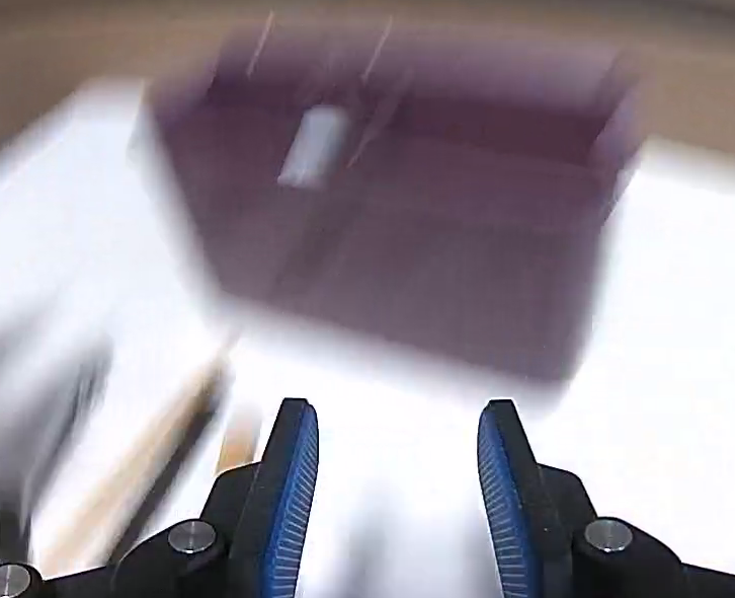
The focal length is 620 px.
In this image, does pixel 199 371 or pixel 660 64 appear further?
pixel 660 64

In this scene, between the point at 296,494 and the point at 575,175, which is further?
the point at 575,175

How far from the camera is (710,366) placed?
243 millimetres

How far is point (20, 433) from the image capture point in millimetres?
254

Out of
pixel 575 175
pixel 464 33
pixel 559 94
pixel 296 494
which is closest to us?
pixel 296 494

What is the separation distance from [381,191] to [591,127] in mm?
93

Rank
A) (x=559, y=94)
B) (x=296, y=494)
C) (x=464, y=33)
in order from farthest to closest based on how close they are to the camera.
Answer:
1. (x=464, y=33)
2. (x=559, y=94)
3. (x=296, y=494)

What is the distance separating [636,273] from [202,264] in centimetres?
21.2

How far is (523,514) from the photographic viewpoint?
8.6 centimetres

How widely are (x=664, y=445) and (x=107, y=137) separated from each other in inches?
16.93

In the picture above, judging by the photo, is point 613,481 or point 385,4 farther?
point 385,4

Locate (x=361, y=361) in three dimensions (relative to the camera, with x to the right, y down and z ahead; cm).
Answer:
(-0.2, 2.7, 27.0)

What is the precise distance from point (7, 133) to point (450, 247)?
64.9cm

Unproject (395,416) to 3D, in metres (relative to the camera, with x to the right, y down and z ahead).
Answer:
(0.011, 0.047, 0.247)

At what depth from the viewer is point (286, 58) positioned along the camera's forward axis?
0.277 meters

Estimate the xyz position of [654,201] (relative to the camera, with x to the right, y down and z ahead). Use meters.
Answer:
(0.162, -0.054, 0.323)

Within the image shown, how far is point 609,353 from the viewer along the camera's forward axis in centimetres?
25.6

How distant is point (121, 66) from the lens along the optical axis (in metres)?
0.496

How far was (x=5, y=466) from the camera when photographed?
24.0 cm

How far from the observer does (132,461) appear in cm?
24.1

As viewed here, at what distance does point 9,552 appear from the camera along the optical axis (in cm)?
20.6

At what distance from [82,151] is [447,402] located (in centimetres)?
34.8

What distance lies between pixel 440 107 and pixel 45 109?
1.661ft
